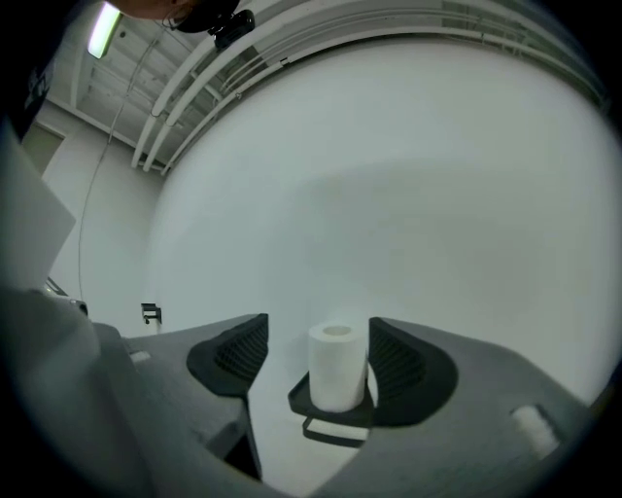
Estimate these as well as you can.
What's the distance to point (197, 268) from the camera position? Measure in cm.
42.5
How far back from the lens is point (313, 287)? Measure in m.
0.251
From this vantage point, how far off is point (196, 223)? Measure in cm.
49.3
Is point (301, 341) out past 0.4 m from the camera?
no
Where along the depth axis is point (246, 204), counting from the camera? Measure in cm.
36.9
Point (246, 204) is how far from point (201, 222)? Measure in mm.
261
